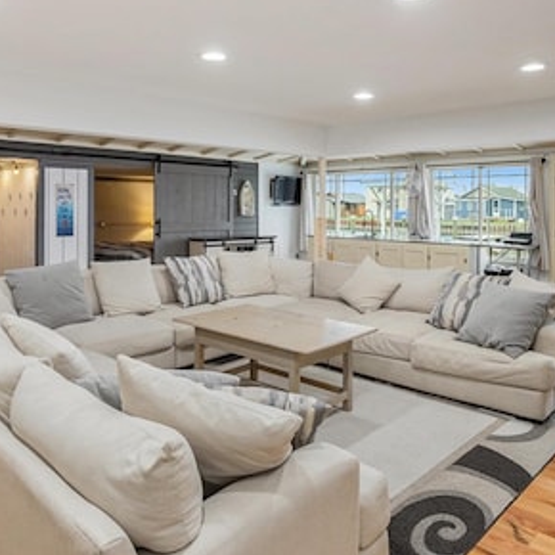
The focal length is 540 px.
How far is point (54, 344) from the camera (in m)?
2.154
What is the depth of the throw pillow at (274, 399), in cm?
172.3
